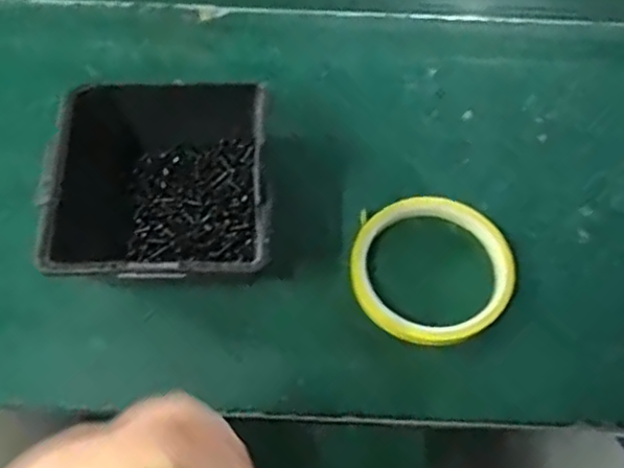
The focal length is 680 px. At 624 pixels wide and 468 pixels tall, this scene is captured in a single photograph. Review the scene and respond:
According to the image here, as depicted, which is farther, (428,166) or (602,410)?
(428,166)

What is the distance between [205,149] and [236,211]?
0.158 feet

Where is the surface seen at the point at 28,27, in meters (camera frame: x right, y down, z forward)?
(-0.199, -0.145, 0.484)

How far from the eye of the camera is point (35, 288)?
15.92 inches

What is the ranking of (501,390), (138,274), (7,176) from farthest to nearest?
(7,176) → (501,390) → (138,274)

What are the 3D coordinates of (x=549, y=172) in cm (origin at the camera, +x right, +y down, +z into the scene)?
(15.5, -4.0, 43.7)

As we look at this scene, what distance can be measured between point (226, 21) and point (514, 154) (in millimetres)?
224

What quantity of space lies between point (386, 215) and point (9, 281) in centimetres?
22.8

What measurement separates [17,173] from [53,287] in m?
0.085

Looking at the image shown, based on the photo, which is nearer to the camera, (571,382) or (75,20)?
(571,382)

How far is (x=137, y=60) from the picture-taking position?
0.466 metres

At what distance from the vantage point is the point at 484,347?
15.48 inches

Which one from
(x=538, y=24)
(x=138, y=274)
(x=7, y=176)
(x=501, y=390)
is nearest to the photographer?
(x=138, y=274)

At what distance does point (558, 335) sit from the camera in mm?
389

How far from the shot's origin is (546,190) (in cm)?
43.2

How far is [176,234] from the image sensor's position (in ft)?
1.344

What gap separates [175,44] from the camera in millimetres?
478

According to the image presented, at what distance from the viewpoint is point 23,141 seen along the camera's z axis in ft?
1.461

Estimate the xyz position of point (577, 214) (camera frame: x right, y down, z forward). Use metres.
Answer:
(0.167, -0.012, 0.421)

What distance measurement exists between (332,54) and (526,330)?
0.757 ft

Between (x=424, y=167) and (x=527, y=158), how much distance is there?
6.8 cm

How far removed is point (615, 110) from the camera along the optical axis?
17.90 inches

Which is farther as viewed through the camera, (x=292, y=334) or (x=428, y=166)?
(x=428, y=166)
